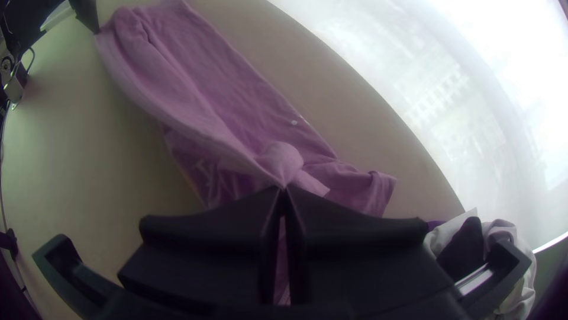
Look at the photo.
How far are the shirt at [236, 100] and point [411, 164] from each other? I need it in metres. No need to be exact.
~0.29 metres.
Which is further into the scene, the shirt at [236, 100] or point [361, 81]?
Point [361, 81].
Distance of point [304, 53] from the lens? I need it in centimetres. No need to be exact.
~34 centimetres.
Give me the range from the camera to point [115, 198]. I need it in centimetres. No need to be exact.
~16 centimetres.
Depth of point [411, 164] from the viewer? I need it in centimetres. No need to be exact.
~29 centimetres.
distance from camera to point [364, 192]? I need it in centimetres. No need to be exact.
~19 centimetres.
